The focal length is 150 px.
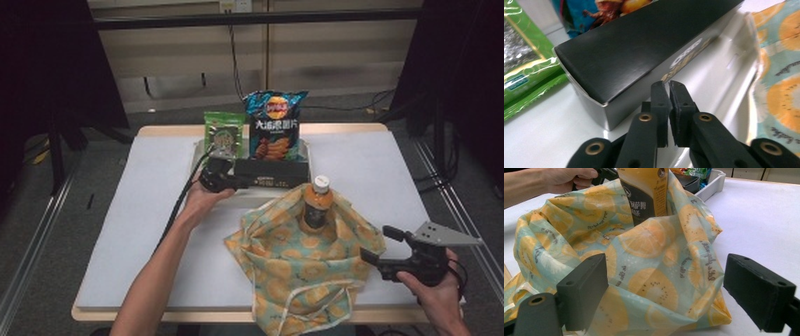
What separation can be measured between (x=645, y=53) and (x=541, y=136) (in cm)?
10.0

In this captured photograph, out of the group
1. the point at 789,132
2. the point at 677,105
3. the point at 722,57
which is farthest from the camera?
the point at 722,57

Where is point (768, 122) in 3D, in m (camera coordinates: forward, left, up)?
(0.119, -0.092, -0.031)

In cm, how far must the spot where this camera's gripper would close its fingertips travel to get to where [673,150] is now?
4.8

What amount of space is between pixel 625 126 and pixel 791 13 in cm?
17.4

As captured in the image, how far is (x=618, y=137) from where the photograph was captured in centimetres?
12.1

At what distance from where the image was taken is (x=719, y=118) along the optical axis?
140 millimetres

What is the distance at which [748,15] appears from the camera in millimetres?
164

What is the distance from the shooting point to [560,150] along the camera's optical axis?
0.110 metres

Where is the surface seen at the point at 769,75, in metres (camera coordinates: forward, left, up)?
(0.132, -0.103, 0.007)

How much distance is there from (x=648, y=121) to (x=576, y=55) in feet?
0.186

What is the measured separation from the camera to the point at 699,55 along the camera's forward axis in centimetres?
18.3

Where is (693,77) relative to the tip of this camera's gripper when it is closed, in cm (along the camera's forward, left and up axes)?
(5.0, -3.5, 1.4)

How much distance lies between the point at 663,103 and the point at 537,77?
10.5cm

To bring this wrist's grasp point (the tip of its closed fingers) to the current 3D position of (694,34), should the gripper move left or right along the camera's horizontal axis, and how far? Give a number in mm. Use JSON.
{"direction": "right", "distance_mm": 23}

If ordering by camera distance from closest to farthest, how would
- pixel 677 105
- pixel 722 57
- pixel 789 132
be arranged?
1. pixel 677 105
2. pixel 789 132
3. pixel 722 57

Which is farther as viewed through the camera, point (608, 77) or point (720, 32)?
point (720, 32)

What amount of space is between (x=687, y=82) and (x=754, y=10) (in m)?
0.227

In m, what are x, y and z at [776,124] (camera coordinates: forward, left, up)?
(0.115, -0.095, -0.031)

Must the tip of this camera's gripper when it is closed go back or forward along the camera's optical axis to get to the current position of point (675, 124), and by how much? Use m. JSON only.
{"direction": "back", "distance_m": 0.033}

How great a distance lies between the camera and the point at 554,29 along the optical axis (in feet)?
0.555

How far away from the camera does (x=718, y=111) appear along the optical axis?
0.145m

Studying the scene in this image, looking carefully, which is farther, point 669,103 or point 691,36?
point 691,36

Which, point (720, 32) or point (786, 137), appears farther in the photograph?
point (720, 32)

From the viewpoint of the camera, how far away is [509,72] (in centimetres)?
10.9

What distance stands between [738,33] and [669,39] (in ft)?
0.458

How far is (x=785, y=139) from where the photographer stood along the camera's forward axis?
109 mm
